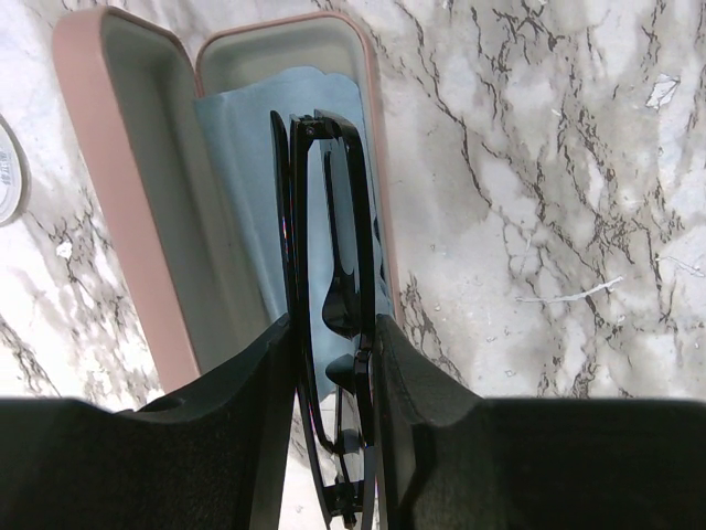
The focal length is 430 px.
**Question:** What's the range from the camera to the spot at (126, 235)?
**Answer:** ~120 millimetres

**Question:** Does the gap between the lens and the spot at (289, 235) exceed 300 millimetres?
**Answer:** no

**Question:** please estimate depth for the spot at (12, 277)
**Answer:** ~247 millimetres

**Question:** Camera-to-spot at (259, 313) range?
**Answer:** ~194 millimetres

